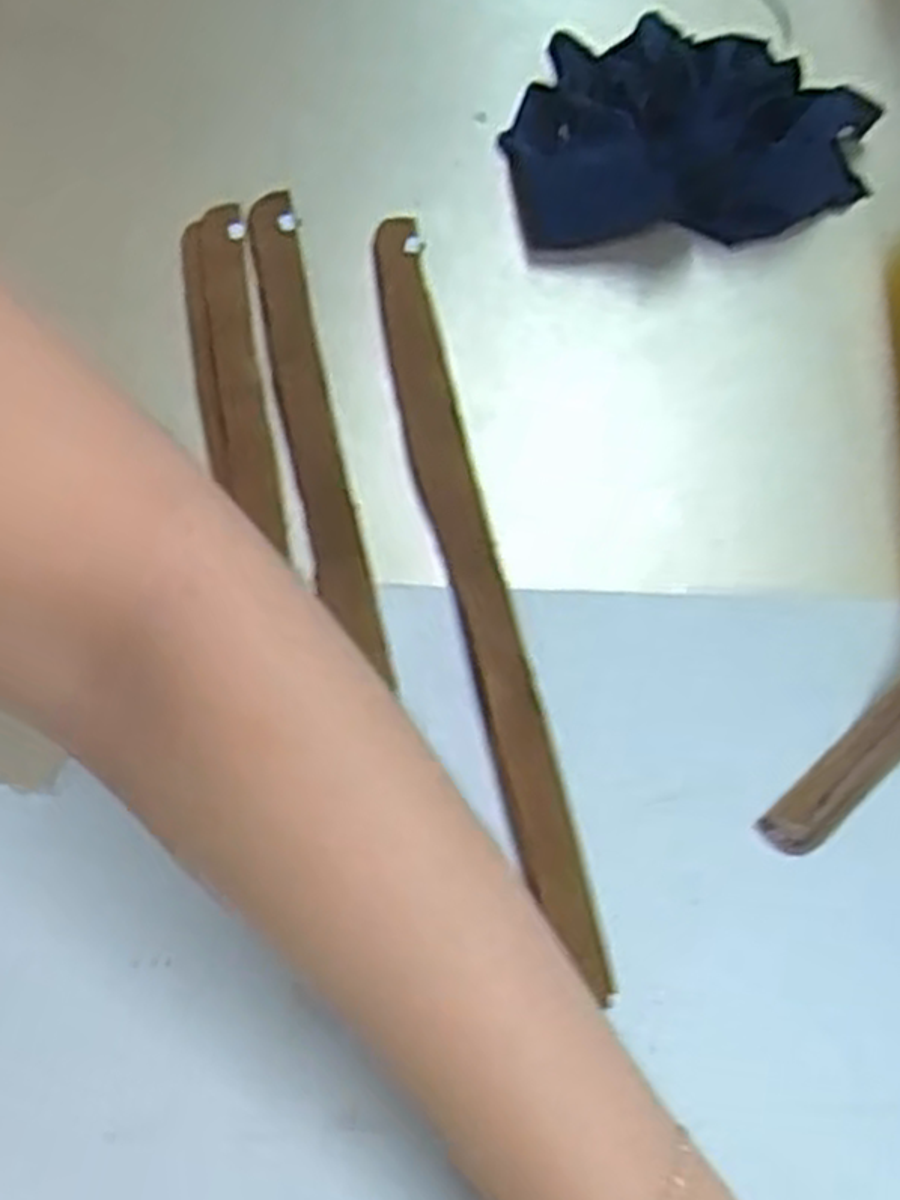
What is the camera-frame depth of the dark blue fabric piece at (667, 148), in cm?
49.8
